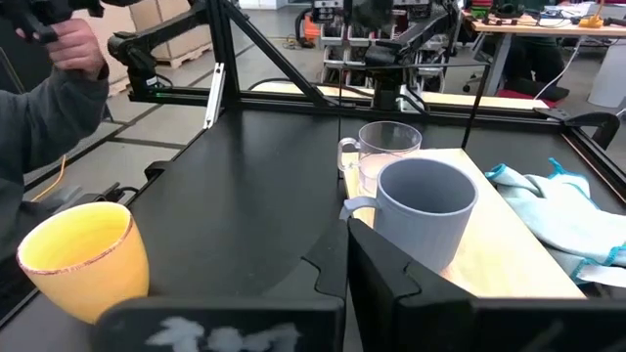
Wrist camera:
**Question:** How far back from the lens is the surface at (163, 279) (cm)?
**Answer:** Close to 35.6 cm.

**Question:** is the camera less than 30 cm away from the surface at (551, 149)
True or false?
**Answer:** False.

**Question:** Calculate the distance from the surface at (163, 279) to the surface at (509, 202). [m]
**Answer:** Somewhere around 0.426 m.

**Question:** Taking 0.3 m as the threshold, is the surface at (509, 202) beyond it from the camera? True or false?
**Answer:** True.

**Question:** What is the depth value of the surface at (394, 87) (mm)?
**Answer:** Close to 656 mm.

